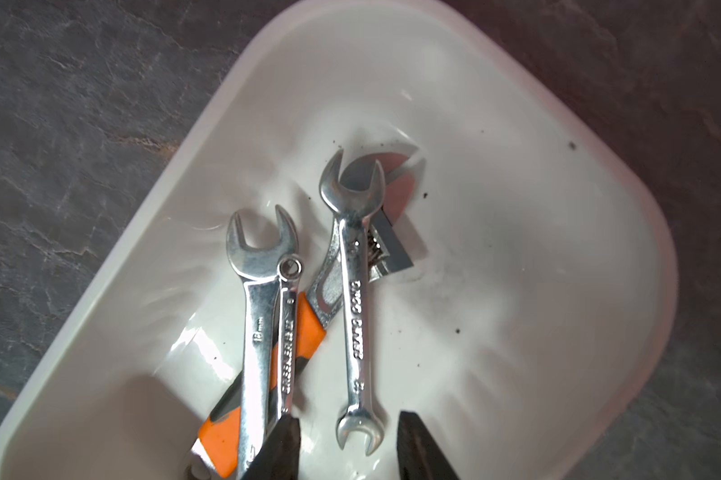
What's the move from fingertips to the wrench near (x=354, y=205), per gripper axis in inches? Count left and down and forward as positive.

-0.1, -1.7, 3.3

